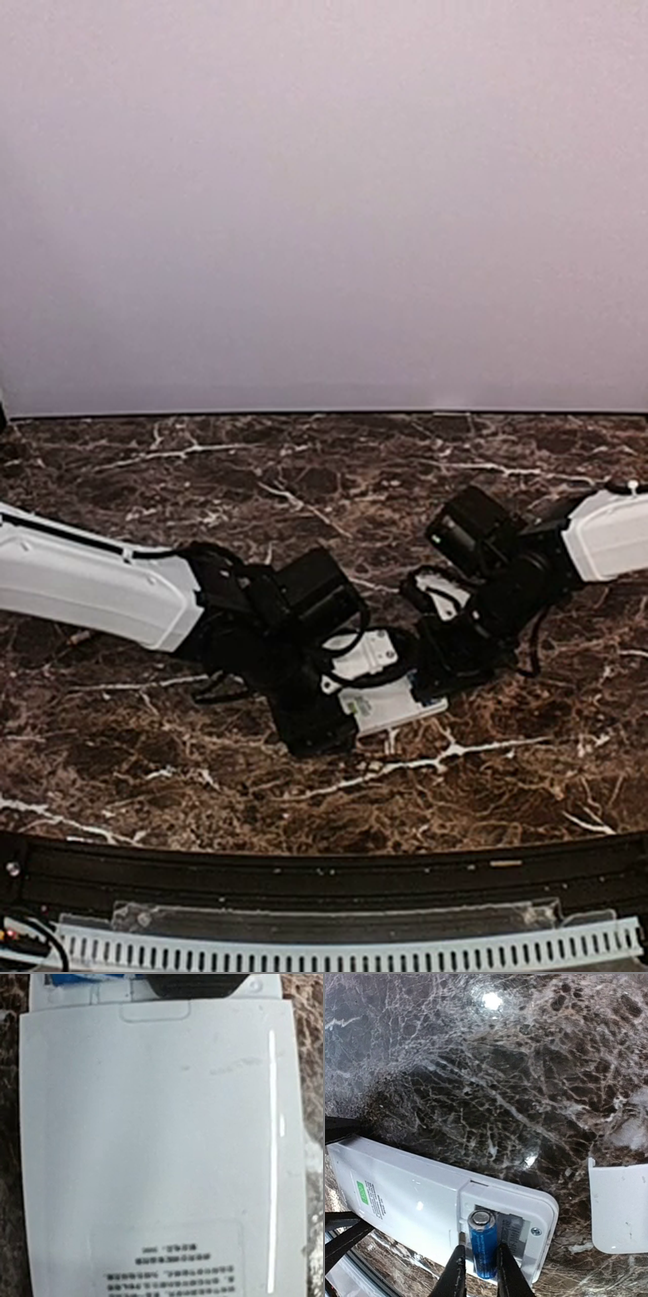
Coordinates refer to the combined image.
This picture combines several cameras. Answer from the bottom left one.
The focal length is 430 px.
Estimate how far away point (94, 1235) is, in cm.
7.7
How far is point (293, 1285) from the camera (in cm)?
7.7
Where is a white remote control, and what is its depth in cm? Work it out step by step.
Location: (159, 1216)
Opposite edges: (21, 1160), (302, 1155)
Span in the image = √((302 - 21)² + (1160 - 1155)²) = 281 px
Real span ≈ 5.3 cm
Depth = focal length × real span / span in the image = 430 × 5.3 / 281 = 8.1 cm
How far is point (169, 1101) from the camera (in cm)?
7.7
